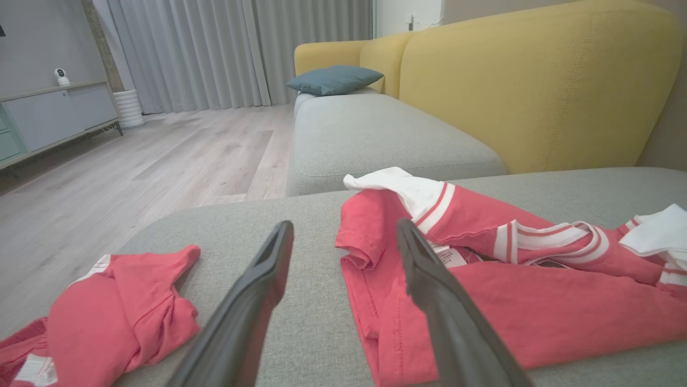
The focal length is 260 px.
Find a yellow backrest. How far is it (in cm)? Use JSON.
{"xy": [547, 78], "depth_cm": 56.9}
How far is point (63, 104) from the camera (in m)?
1.827
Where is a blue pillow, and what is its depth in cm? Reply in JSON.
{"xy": [333, 81], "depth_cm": 158.0}
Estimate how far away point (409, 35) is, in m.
1.454
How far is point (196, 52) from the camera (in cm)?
314.0
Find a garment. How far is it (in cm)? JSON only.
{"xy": [120, 320], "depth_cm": 20.2}
